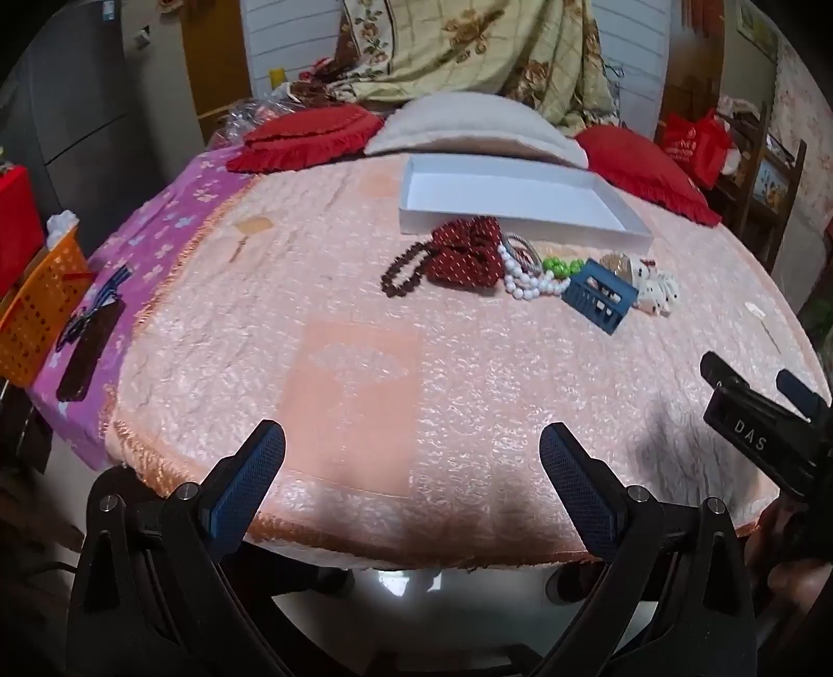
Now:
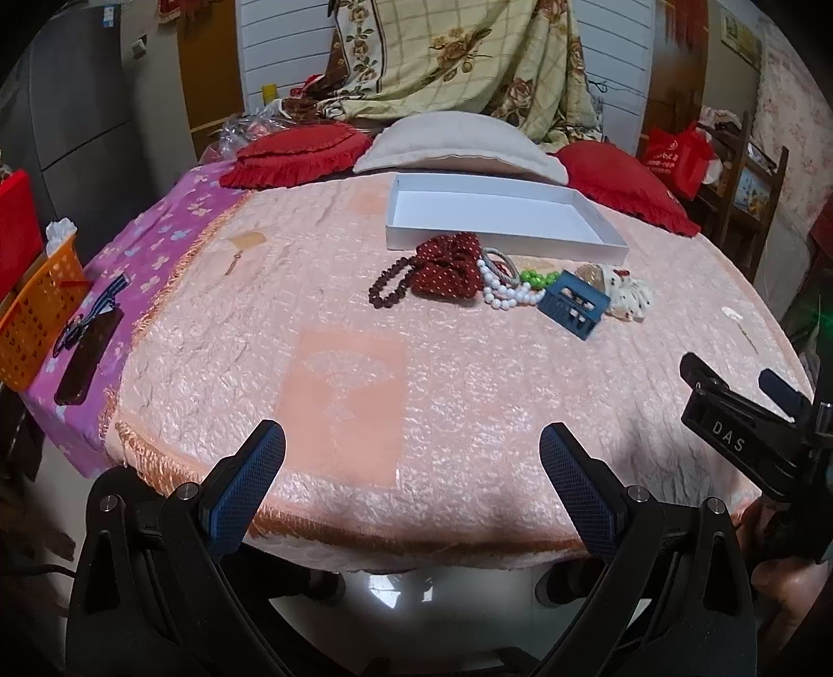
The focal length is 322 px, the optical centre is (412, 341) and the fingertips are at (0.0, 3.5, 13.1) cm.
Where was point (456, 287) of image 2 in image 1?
[476, 275]
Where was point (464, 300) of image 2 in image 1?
[484, 289]
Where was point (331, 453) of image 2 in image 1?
[338, 458]
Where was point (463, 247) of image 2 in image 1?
[482, 232]
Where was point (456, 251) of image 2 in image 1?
[475, 236]
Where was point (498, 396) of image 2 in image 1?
[521, 395]
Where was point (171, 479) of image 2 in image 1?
[170, 482]
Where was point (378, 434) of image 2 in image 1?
[389, 437]
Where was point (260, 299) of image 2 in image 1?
[265, 288]
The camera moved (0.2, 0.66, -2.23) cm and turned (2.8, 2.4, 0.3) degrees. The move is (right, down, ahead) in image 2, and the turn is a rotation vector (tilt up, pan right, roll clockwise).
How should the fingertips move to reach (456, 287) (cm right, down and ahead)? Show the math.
In image 1: (476, 275)
Lens distortion: small
With the camera's turn undone = (476, 275) rotated by (-2.8, -2.4, -0.3) degrees = (461, 291)
Shift in x = 461 - 456 = 5 px, too small to triangulate
Depth ≈ 29.9 cm
Right of the camera = (x - centre x) * depth / focal length = (456 - 412) * 29.9 / 322 = 4.1 cm
Down from the camera = (y - centre y) * depth / focal length = (287 - 341) * 29.9 / 322 = -5.0 cm
From the fingertips = (right, down, depth) - fingertips = (4.1, -5.0, 29.9) - (0.0, 3.5, 13.1) = (4.1, -8.5, 16.8) cm
Between the fingers? no
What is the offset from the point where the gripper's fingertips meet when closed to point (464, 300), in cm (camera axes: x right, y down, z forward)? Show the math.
In image 1: (484, 289)
Lens distortion: small
With the camera's turn undone = (484, 289) rotated by (-2.8, -2.4, -0.3) degrees = (469, 305)
Shift in x = 469 - 464 = 5 px, too small to triangulate
Depth ≈ 32.0 cm
Right of the camera = (x - centre x) * depth / focal length = (464 - 412) * 32.0 / 322 = 5.2 cm
Down from the camera = (y - centre y) * depth / focal length = (300 - 341) * 32.0 / 322 = -4.1 cm
From the fingertips = (right, down, depth) - fingertips = (5.2, -4.1, 32.0) - (0.0, 3.5, 13.1) = (5.2, -7.6, 18.9) cm
Between the fingers? no
